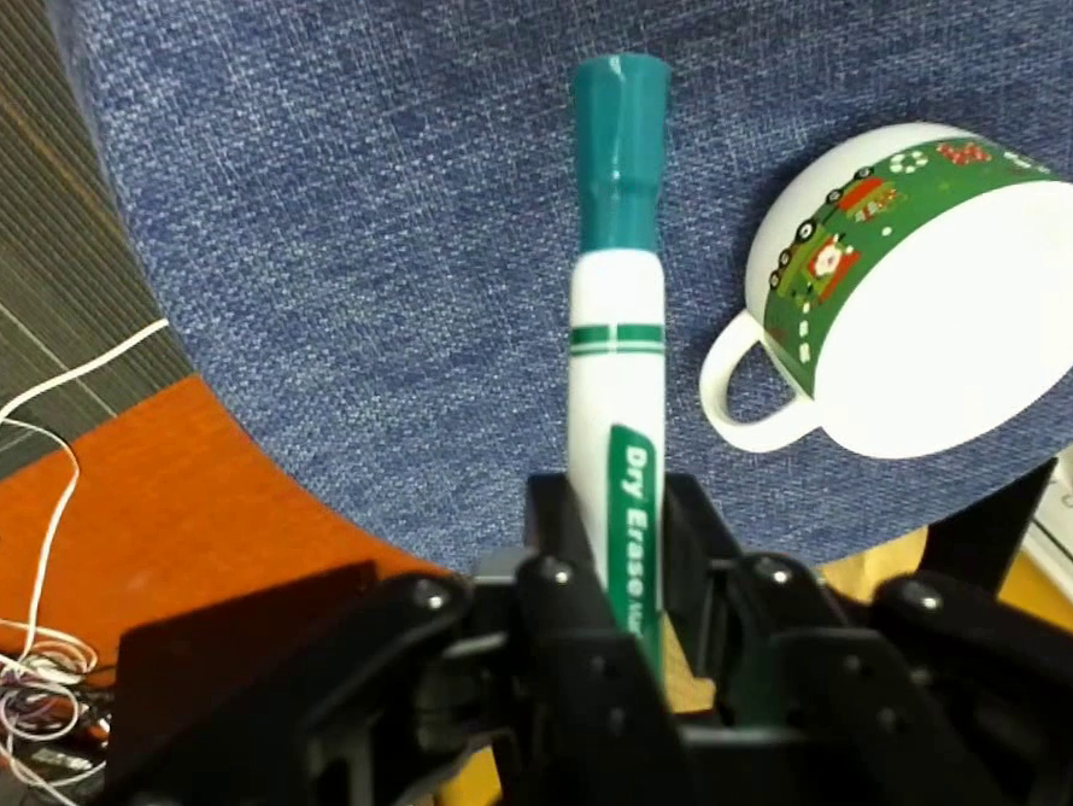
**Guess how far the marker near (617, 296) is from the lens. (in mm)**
approximately 159 millimeters

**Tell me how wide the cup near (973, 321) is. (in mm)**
approximately 135 millimeters

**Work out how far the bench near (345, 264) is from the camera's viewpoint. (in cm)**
approximately 35.7 centimeters

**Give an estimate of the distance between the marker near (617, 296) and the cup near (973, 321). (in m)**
approximately 0.248 meters

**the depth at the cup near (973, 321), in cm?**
approximately 33.9 centimeters

